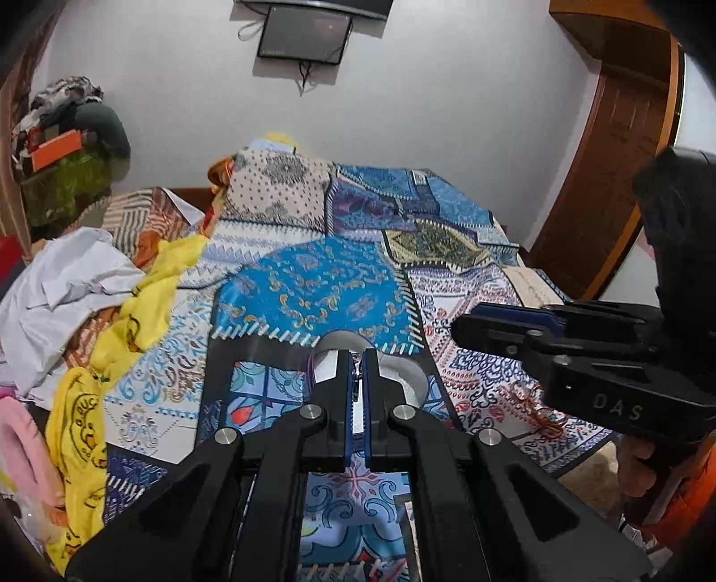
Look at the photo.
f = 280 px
**does the camera sit more than 30 centimetres from the point at x=244, y=254
Options: Yes | No**
Yes

**I wonder if the point at x=563, y=247 is further away from the camera than the point at x=407, y=141.
Options: No | Yes**
Yes

**Give me the range from the camera to the point at x=240, y=106.
Options: 106 centimetres | 174 centimetres**
106 centimetres

**is the camera less than 300 centimetres away from the point at x=445, y=161
Options: No | Yes**
Yes

**How much distance separates the camera from the point at x=512, y=164?
Options: 105 centimetres | 158 centimetres**
158 centimetres

